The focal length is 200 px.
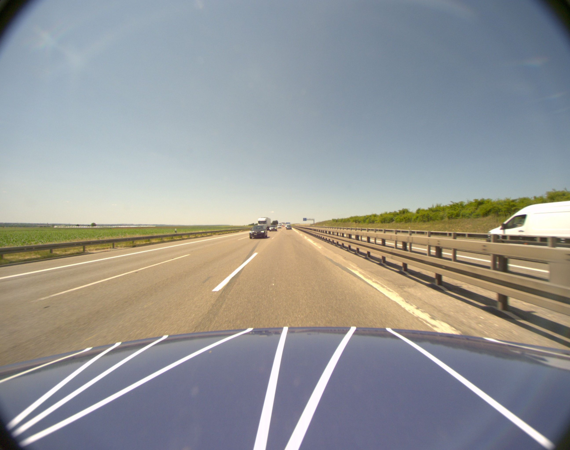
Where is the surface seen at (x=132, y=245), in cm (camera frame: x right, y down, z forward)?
(-1288, 157, 1672)

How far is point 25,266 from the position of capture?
31.5 feet

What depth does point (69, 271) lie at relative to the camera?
27.1 feet

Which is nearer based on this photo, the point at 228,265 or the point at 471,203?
the point at 228,265

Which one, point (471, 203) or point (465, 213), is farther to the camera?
point (471, 203)

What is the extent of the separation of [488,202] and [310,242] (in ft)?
116

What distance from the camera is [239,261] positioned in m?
9.44

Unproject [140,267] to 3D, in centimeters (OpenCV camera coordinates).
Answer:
(-621, 173, 851)

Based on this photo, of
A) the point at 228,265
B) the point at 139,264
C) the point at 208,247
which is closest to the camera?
the point at 228,265

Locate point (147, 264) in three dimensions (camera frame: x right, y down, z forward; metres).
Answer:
(-6.49, 1.72, 9.34)

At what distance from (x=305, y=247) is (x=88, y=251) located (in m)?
15.0

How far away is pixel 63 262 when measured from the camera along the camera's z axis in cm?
1051

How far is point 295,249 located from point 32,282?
1107 cm

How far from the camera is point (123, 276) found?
23.4 feet

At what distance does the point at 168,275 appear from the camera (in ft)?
22.8

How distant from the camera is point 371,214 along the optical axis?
78.8m

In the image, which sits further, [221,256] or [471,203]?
[471,203]

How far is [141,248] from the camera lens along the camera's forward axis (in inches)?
654

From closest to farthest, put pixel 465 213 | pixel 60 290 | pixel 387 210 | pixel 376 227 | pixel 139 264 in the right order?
pixel 60 290 → pixel 139 264 → pixel 465 213 → pixel 376 227 → pixel 387 210

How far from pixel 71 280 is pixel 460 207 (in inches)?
2002

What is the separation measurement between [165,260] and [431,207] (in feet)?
173

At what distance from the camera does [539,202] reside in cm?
2585

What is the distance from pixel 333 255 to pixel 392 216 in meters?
57.5
